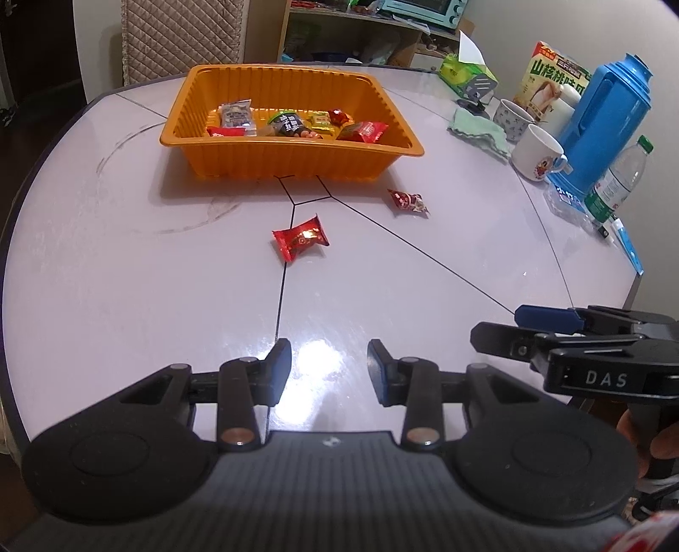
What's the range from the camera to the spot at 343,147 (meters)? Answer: That's 0.295 meters.
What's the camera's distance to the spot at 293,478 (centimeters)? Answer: Close to 4.9 centimeters.
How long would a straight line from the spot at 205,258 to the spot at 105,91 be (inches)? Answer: I'd say 52.5 inches.
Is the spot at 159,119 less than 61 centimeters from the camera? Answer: Yep.
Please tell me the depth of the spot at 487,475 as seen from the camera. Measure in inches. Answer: Somewhere near 1.7 inches.
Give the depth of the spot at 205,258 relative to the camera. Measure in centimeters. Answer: Roughly 27.1 centimeters from the viewpoint.
